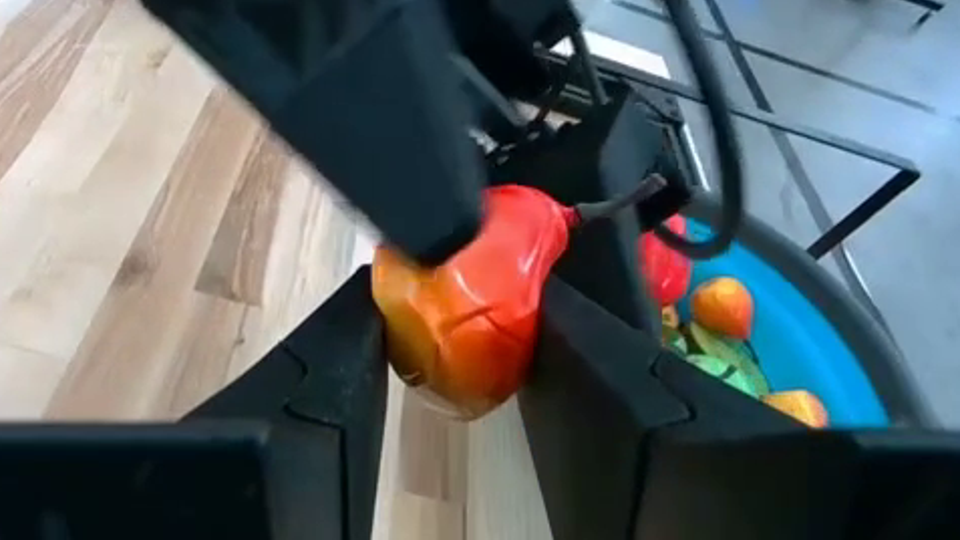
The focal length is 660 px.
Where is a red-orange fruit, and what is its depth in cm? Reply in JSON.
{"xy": [463, 299], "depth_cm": 8.5}
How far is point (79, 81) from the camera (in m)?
0.468
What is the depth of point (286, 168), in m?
0.468
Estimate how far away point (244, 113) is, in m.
0.494
